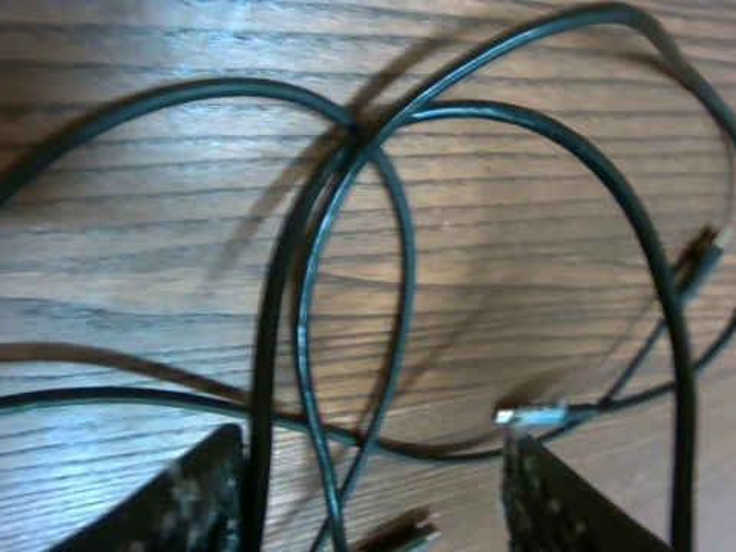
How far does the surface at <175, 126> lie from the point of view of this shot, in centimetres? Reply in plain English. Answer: From the viewpoint of this photo, the surface at <175, 126> is 11.4 centimetres away.
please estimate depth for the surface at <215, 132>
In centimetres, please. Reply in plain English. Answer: The camera sees the surface at <215, 132> at a depth of 11.9 centimetres.
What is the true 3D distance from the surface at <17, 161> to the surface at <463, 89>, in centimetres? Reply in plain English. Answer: The 3D distance between the surface at <17, 161> and the surface at <463, 89> comes to 11.2 centimetres.
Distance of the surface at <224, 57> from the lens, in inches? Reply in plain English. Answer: From where the picture was taken, the surface at <224, 57> is about 4.5 inches away.
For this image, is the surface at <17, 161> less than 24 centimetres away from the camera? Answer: yes
